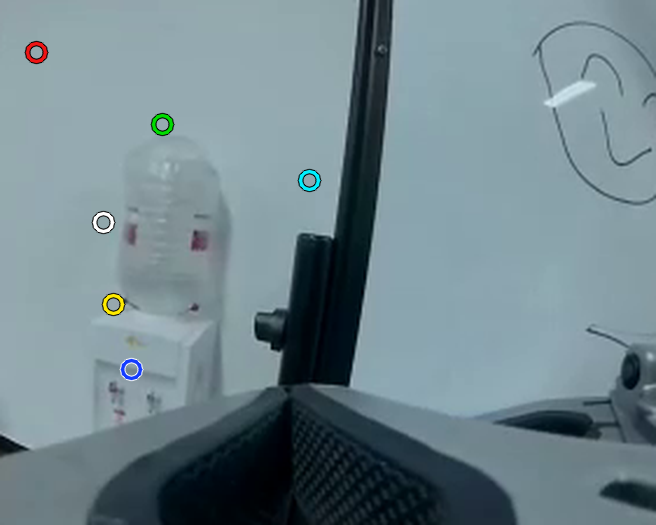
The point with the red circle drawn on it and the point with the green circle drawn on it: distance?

roughly 73.9 centimetres

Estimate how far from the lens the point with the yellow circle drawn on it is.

roughly 104.8 centimetres

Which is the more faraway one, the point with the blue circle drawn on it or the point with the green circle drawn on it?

the point with the green circle drawn on it

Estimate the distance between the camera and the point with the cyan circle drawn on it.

roughly 105.4 centimetres

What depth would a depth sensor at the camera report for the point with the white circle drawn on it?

roughly 103.3 centimetres

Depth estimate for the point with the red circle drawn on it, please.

roughly 98.0 centimetres

